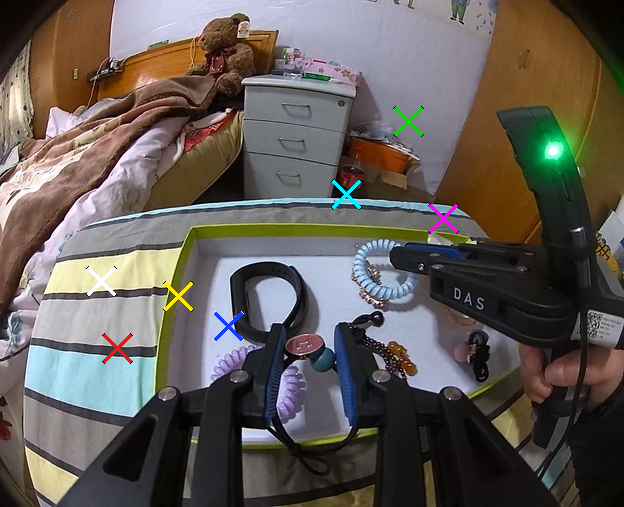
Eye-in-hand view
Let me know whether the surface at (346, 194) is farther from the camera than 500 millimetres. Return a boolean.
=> True
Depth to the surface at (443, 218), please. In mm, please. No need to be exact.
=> 298
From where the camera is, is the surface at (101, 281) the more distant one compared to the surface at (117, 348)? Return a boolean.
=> True
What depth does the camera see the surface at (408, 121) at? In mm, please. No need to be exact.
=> 1011
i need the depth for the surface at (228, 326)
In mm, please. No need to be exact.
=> 155
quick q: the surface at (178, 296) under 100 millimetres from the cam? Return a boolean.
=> False
